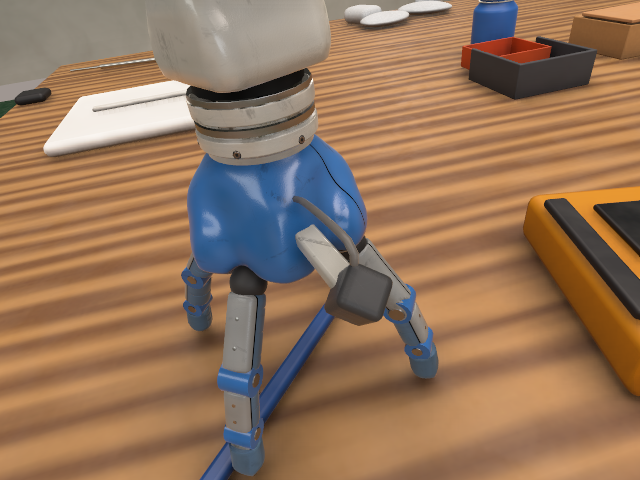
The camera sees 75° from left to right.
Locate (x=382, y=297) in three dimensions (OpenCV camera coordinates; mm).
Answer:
(22, 21, 149)

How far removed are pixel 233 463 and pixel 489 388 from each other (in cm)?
16.6

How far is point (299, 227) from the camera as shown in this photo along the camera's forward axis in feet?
0.63

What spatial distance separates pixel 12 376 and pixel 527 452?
368 mm

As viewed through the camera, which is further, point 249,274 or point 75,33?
point 75,33

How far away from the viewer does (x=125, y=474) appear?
25.0cm

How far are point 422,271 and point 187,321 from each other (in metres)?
0.21

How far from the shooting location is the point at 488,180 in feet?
1.57

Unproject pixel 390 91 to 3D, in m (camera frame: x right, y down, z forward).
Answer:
(0.133, -0.279, 0.779)

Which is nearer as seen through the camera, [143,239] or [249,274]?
[249,274]

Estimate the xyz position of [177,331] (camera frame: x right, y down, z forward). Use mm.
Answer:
(-117, 75, 341)

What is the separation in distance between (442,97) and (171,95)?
0.51 metres

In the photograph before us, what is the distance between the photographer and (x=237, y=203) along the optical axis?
7.58 inches

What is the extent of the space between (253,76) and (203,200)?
0.07 m

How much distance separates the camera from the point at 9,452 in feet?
0.89

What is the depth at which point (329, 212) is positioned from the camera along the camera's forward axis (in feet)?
0.68

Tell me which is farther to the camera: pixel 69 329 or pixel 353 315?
pixel 69 329

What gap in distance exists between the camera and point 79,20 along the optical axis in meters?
4.88

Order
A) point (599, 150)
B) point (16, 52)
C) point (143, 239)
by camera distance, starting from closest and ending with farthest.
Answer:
point (143, 239)
point (599, 150)
point (16, 52)

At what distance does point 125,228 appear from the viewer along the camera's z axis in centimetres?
48.3

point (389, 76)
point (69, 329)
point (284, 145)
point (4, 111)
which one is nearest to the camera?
point (284, 145)

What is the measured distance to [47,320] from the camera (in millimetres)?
369

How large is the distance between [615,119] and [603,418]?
19.31 inches
